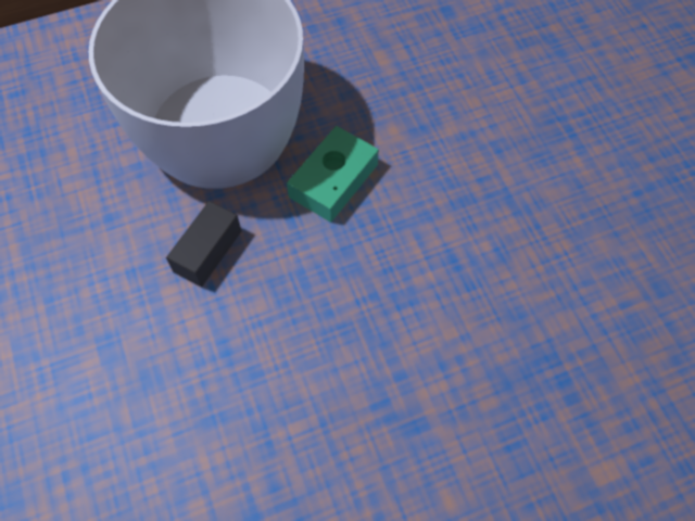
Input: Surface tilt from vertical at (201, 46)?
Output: about 14°
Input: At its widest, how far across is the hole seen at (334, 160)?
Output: about 21 mm
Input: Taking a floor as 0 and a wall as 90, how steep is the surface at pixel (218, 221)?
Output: about 0°
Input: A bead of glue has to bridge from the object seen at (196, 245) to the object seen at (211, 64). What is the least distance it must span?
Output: about 19 mm
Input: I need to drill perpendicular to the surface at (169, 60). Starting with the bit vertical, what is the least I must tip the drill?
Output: about 75°
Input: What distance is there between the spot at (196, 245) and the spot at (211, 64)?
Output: about 202 mm
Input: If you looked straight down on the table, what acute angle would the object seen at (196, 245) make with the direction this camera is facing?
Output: about 29°
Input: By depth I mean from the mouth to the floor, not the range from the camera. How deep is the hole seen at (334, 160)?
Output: about 13 mm
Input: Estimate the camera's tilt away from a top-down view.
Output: about 27°
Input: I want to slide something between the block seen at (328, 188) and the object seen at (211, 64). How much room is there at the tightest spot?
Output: about 23 mm
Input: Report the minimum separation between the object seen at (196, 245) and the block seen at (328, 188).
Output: about 52 mm
